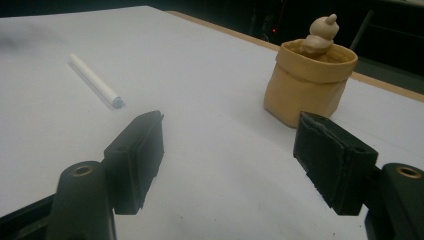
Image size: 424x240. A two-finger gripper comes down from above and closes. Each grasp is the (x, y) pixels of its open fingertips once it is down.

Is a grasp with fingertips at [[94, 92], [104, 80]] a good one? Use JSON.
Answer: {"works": false, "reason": "slips"}

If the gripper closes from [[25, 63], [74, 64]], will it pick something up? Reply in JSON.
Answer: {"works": false, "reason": "finger_hits_object"}

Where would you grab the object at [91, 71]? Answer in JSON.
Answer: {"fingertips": [[78, 82], [104, 75]]}

